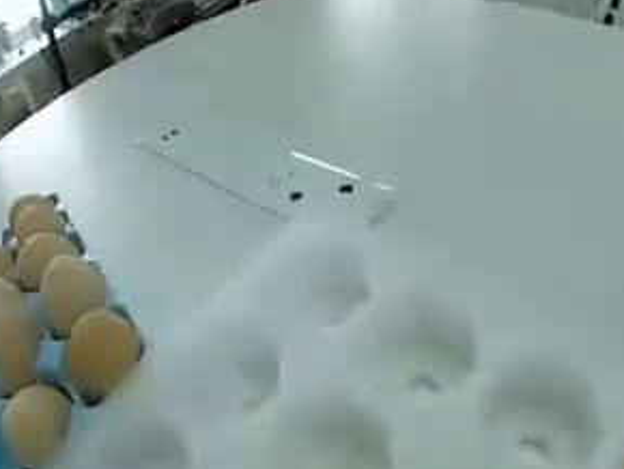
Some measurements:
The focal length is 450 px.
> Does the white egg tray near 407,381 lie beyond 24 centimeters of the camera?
Nope.
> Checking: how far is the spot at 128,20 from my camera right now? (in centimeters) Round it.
207 centimeters.
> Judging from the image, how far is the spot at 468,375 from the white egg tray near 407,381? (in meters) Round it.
0.02 meters.
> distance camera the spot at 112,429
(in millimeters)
161 millimeters.
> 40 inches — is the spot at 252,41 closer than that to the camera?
Yep.
